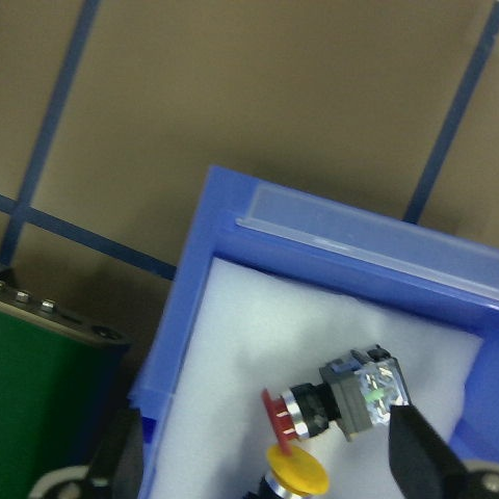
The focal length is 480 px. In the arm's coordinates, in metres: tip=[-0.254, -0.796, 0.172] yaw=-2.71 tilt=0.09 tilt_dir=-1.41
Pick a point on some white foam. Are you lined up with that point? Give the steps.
White foam: at (265, 332)
Going straight down, the gripper lands at: (243, 340)
Offset right in the image ≈ 0.013 m
Offset up in the image ≈ 0.005 m
Image right, in the arm's axes = (cos(yaw), sin(yaw)) = (cos(-2.71), sin(-2.71)) = (-0.908, -0.418)
Image up, in the arm's axes = (-sin(yaw), cos(yaw)) = (0.418, -0.908)
Move = offset right × image right + offset up × image up = 0.013 × (-0.908, -0.418) + 0.005 × (0.418, -0.908) = (-0.010, -0.010) m
New position = tip + move = (-0.254, -0.796) + (-0.010, -0.010) = (-0.264, -0.806) m
Length of the move = √((-0.010)² + (-0.010)²) = 0.014 m
Lined up (within 0.02 m)? 0.014 < 0.02, so yes
